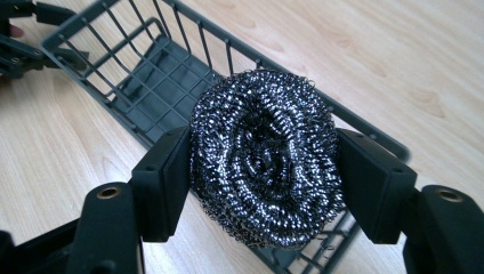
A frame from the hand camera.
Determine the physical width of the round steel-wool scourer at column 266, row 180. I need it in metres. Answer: About 0.052 metres.
